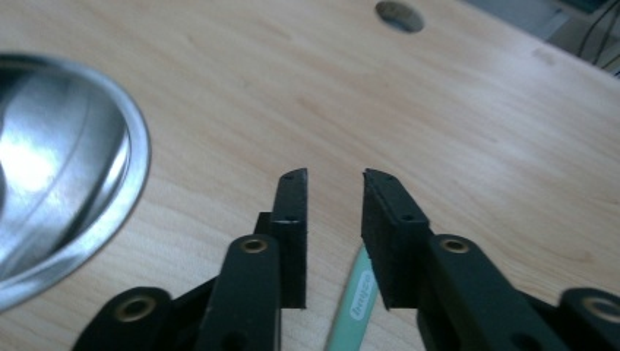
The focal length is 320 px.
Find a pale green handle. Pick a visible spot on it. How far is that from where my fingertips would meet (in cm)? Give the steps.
Where the fingertips would meet: at (334, 193), depth ≈ 11.2 cm
Pale green handle: at (357, 304), depth ≈ 14.9 cm
Ahead = object depth - fingertip depth = 14.9 - 11.2 = 3.7 cm
Right of the fingertips ≈ 1.4 cm
Down from the fingertips ≈ 5.5 cm
Distance = √(ahead² + right² + down²) = √(3.7² + 1.4² + 5.5²) = 6.8 cm
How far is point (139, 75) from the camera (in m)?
0.20
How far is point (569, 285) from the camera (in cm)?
18.8
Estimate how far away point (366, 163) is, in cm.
20.1
